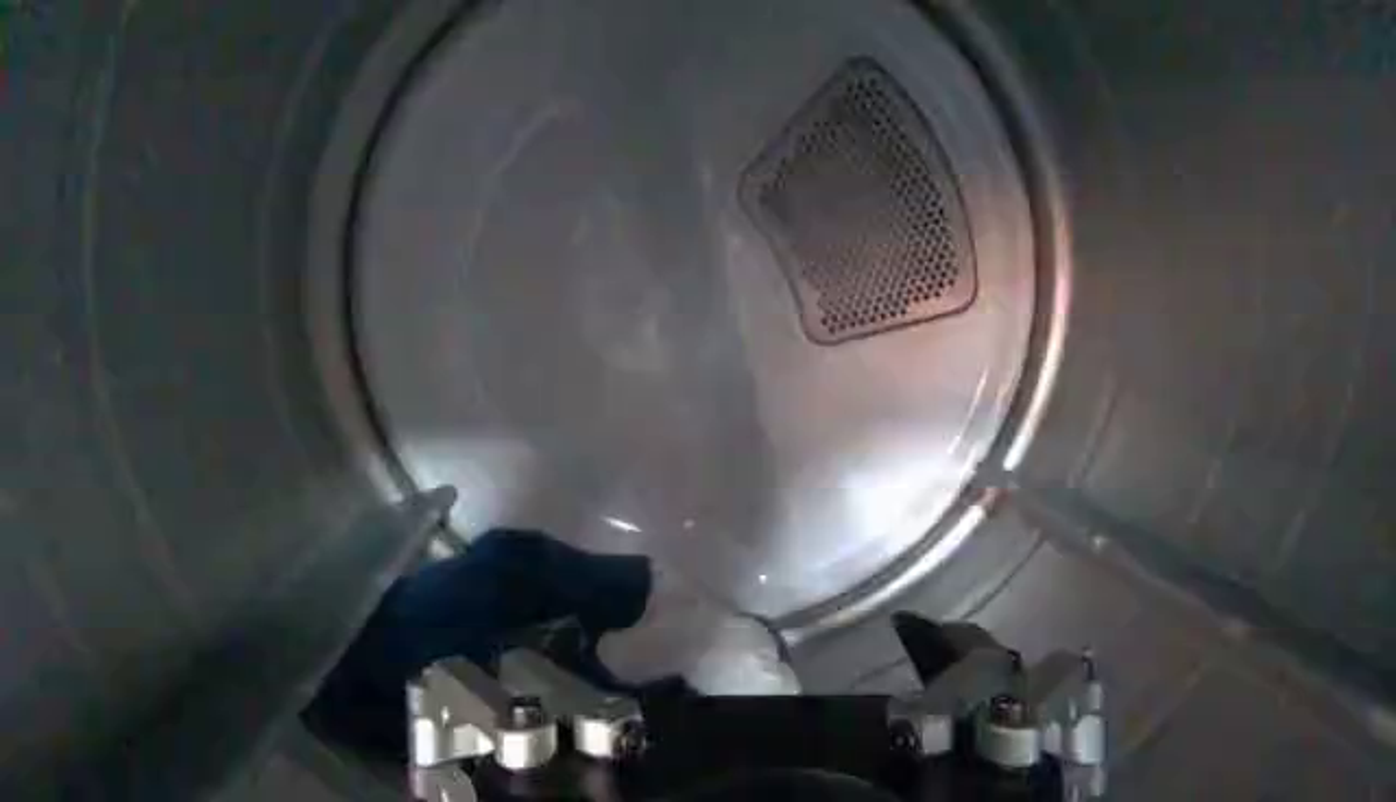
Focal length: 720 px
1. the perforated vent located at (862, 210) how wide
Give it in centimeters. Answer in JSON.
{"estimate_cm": 1.3}
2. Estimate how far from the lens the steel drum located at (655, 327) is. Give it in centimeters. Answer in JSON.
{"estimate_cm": 5.1}
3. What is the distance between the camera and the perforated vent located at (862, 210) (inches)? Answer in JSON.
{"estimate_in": 1.9}
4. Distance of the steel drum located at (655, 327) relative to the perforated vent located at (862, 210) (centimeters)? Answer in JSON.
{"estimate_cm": 1.6}
